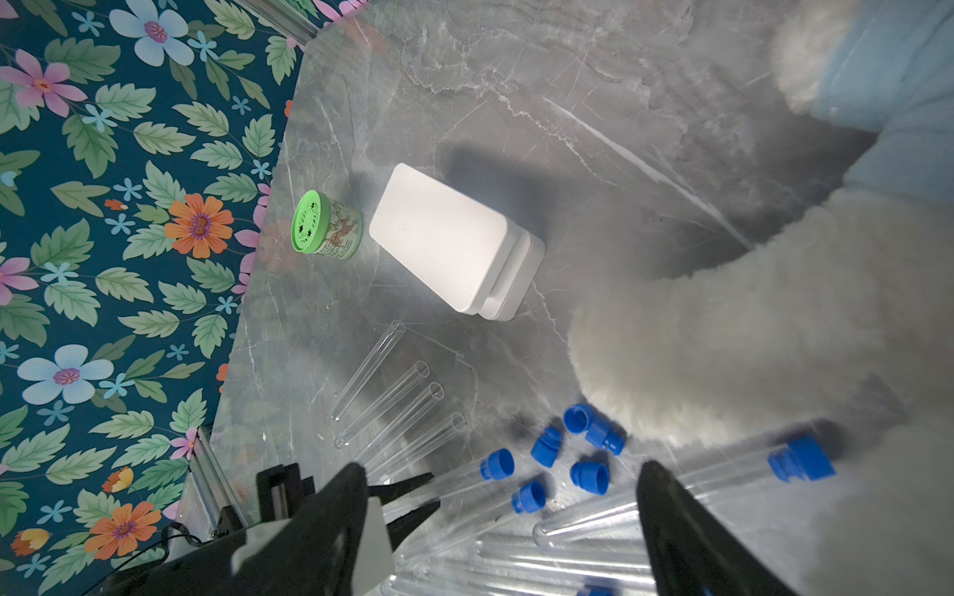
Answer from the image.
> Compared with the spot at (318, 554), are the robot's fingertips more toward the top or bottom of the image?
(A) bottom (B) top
B
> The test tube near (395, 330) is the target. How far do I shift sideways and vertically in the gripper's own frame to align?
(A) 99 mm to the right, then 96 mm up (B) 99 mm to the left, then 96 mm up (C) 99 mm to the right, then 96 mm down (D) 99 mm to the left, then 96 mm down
D
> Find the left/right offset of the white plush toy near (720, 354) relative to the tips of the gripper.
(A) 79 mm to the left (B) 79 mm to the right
B
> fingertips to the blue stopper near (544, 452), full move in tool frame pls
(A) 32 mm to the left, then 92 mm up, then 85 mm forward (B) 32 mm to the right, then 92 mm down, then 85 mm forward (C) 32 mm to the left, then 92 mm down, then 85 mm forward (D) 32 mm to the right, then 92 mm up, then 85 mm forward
B
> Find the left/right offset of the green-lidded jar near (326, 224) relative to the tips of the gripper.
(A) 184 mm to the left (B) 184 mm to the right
A
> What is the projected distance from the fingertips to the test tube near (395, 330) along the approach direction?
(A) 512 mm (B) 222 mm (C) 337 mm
B
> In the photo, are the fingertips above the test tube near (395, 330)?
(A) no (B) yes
A
